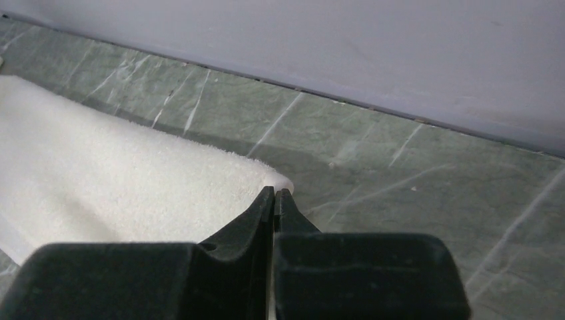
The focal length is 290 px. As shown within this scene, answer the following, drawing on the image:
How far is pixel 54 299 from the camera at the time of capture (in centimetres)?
3.0

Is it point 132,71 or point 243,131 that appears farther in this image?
point 132,71

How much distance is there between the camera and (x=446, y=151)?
158 millimetres

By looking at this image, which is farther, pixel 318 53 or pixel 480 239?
pixel 318 53

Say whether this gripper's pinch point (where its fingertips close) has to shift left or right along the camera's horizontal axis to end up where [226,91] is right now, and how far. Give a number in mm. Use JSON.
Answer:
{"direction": "left", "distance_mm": 44}

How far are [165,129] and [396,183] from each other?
0.618 ft

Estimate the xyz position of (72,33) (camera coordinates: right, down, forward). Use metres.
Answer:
(-0.276, -0.161, 0.367)

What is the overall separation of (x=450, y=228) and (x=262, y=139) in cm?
12.7

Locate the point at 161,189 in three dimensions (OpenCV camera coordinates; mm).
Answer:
(-95, 23, 217)

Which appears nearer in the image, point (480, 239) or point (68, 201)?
point (480, 239)

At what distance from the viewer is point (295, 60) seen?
0.613 ft

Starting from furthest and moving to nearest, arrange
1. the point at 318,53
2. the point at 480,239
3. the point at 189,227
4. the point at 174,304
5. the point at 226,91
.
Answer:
1. the point at 226,91
2. the point at 189,227
3. the point at 318,53
4. the point at 480,239
5. the point at 174,304

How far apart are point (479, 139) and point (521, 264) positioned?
0.206 ft

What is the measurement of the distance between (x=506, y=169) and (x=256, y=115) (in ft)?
0.508

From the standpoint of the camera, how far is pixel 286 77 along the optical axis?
21.1 cm

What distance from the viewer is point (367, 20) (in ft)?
0.418

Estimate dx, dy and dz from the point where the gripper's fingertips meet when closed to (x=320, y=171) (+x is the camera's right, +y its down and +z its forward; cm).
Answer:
(2.6, -1.1, 3.3)

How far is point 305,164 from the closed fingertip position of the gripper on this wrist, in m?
0.044

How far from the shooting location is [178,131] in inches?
9.40

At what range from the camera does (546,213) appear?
13.4 centimetres

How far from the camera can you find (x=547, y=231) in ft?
0.432

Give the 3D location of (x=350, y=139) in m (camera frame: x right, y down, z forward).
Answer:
(0.039, -0.012, 0.181)

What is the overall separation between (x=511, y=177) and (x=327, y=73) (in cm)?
11.5

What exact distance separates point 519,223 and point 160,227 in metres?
0.218

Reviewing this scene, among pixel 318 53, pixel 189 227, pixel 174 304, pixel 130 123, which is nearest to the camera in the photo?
pixel 174 304

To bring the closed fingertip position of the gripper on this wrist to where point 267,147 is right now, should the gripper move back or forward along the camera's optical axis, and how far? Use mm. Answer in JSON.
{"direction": "forward", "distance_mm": 53}

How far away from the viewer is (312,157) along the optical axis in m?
0.187
